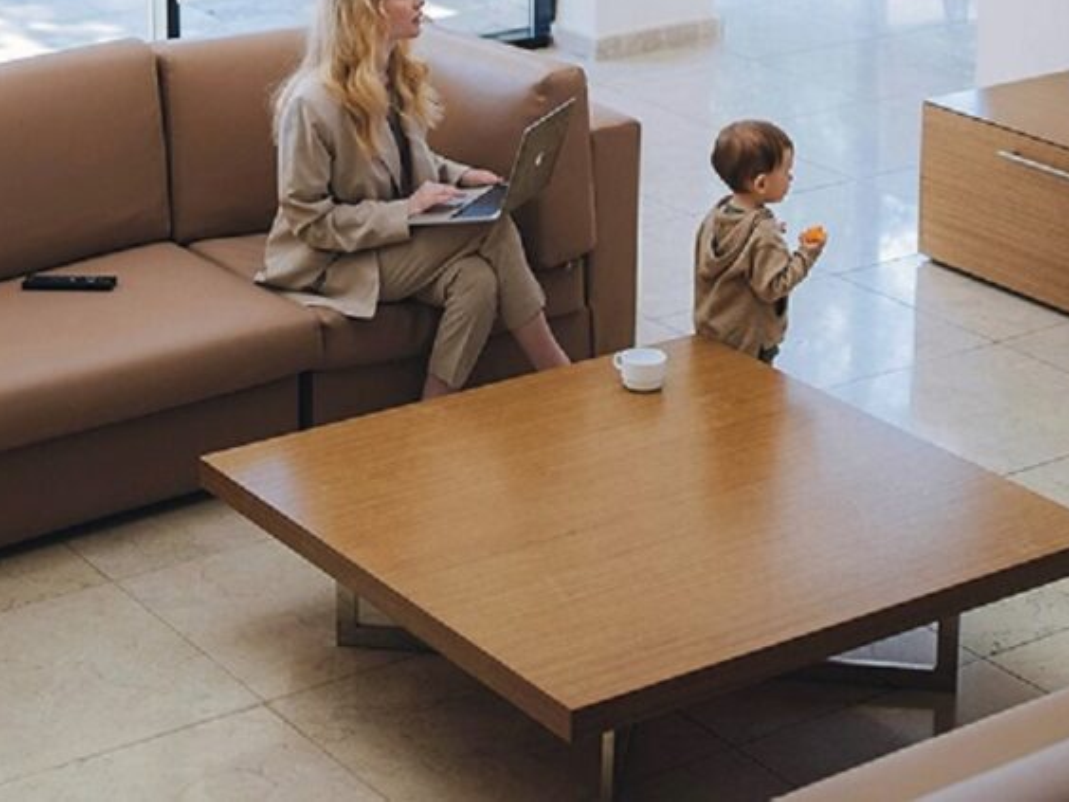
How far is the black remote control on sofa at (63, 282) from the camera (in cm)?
546.9
